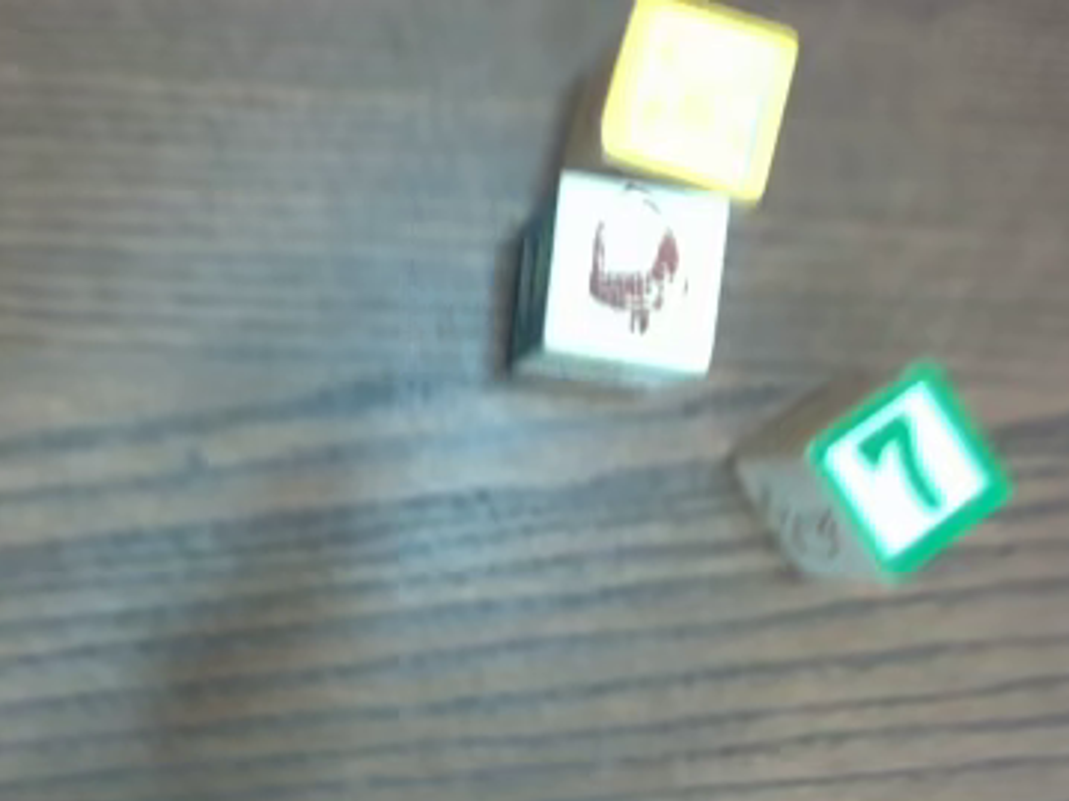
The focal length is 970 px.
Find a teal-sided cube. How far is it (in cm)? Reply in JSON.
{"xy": [870, 474], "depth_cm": 17.0}
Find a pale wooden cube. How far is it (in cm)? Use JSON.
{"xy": [620, 266], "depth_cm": 16.5}
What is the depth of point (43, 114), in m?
0.18
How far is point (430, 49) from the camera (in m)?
0.19
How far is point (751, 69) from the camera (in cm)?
16.6
